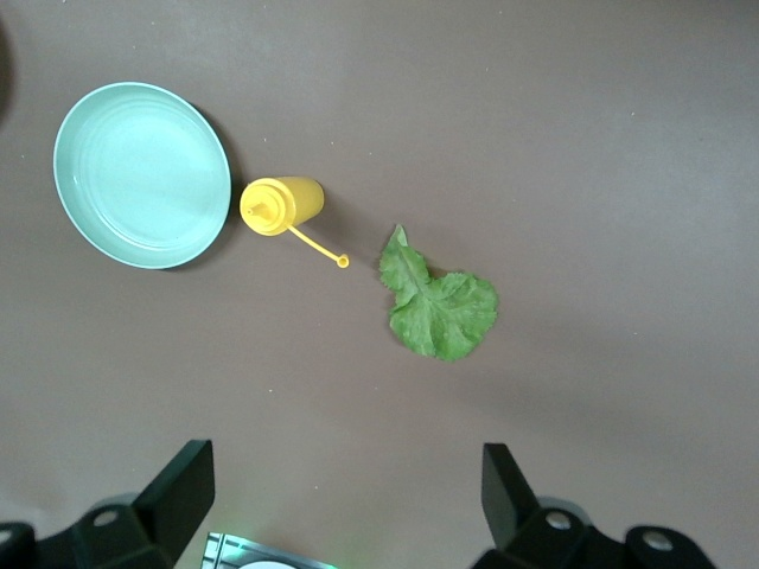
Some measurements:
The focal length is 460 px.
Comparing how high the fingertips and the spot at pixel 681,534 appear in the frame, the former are higher.
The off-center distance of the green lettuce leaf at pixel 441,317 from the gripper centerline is 3 inches to the right.
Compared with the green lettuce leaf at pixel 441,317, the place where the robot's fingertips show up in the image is lower.
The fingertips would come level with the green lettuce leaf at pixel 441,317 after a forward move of 15 inches.
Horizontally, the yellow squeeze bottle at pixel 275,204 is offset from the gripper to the left.
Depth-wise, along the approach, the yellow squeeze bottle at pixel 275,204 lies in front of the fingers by 9 inches.
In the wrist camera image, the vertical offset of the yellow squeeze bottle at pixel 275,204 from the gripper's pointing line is 4 inches up.
